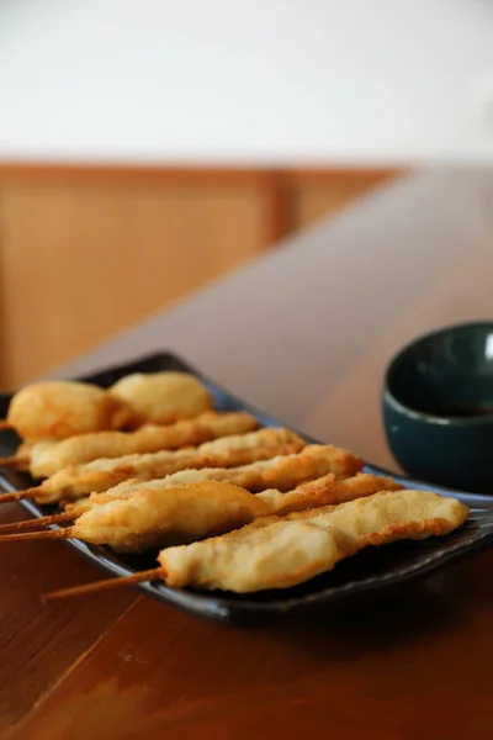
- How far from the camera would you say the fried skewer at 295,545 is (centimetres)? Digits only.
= 59.6
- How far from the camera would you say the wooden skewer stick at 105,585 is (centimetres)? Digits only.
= 57.2
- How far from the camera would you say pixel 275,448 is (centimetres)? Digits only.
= 72.8
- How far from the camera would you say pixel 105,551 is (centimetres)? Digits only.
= 62.3
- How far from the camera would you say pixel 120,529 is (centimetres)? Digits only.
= 61.6
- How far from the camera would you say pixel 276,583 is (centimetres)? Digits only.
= 58.3
